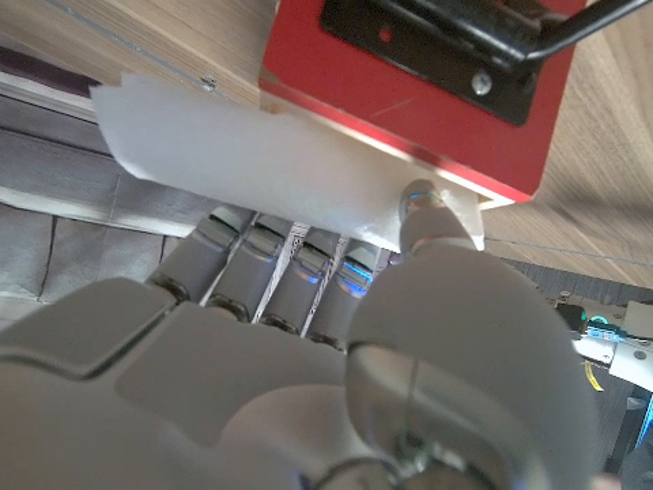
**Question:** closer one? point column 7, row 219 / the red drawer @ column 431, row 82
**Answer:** the red drawer @ column 431, row 82

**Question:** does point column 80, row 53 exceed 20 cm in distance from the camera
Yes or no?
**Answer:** yes

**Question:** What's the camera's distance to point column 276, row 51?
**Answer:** about 9.9 cm

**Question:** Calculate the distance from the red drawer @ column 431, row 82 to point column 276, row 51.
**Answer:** about 5.5 cm

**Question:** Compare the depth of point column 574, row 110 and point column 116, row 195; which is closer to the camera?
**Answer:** point column 574, row 110

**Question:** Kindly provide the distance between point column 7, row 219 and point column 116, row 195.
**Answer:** about 16.7 cm

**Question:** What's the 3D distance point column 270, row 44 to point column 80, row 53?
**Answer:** about 49.6 cm

